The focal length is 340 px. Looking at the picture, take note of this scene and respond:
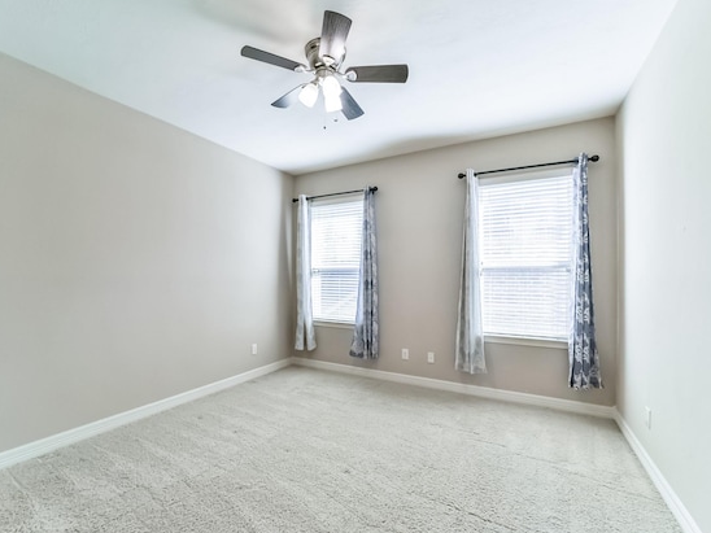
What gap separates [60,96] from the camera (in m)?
2.33

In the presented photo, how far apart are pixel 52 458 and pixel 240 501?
4.74 ft

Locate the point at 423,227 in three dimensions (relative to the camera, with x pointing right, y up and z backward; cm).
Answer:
(76, 43, -385)

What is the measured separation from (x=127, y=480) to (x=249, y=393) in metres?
1.52

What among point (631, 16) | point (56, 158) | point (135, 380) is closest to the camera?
point (631, 16)

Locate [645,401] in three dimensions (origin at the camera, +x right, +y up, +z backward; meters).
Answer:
(1.90, -0.89, -2.32)

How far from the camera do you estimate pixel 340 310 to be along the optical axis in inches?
172

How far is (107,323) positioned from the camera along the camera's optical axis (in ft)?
8.55

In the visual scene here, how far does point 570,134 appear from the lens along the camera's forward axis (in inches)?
127

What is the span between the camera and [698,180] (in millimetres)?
1666

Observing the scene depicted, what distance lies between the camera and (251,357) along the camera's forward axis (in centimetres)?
400

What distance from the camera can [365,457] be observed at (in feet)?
7.55

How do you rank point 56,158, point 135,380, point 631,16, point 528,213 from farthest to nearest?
point 528,213, point 135,380, point 56,158, point 631,16

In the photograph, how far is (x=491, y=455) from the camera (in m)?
2.36

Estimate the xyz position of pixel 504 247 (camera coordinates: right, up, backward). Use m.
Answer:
(1.47, 0.19, -3.45)

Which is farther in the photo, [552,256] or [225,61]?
[552,256]

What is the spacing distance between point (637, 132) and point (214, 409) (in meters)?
4.02

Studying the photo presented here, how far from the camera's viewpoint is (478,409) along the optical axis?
125 inches

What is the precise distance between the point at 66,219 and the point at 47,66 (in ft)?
3.40

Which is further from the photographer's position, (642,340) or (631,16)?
(642,340)

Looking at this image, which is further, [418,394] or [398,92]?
[418,394]

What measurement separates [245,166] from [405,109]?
202cm

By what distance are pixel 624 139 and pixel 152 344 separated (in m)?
4.33
